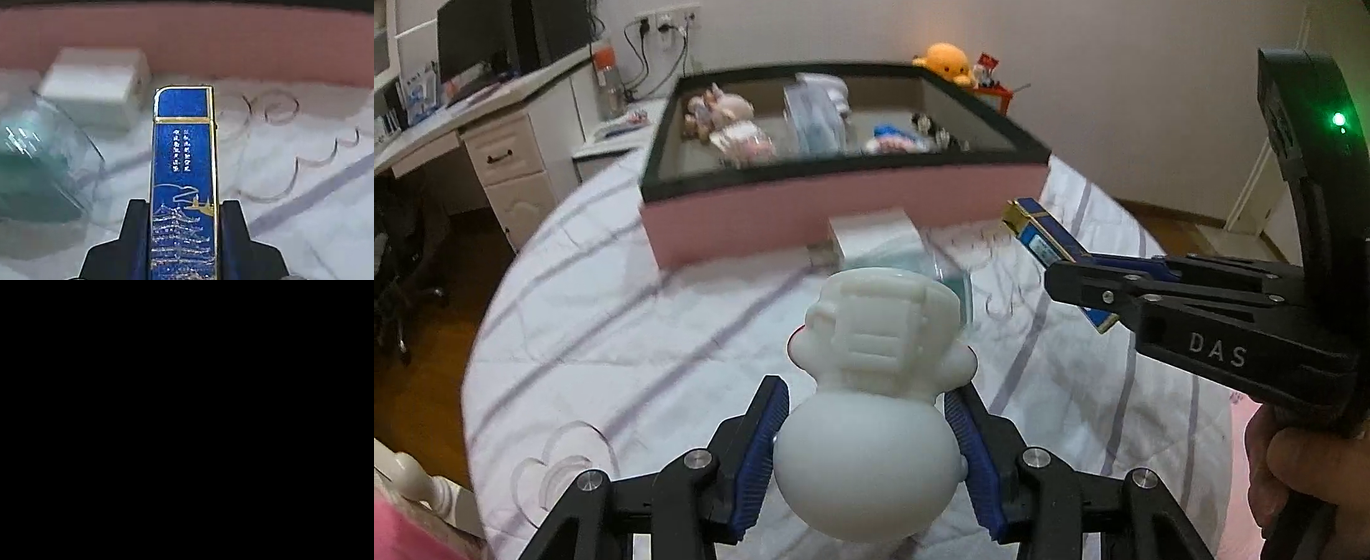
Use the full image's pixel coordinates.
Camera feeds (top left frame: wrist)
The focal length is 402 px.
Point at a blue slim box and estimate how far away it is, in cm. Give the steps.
Position in the image: (184, 214)
Opposite edges: (150, 208), (218, 210)
Span in the image = sqrt((218 - 150)^2 + (210 - 208)^2) = 68 px
Real span ≈ 1.9 cm
Depth = focal length * real span / span in the image = 402 * 1.9 / 68 = 11.2 cm
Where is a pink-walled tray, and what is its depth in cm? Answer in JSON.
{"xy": [163, 42], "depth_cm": 20.4}
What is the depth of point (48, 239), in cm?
16.5
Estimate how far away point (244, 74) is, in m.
0.210
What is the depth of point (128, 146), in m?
0.194
